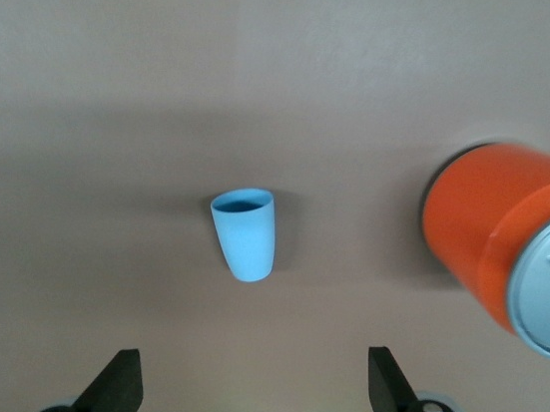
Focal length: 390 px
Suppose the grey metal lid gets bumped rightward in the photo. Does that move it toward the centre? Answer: no
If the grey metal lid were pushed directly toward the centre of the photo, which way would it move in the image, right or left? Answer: left
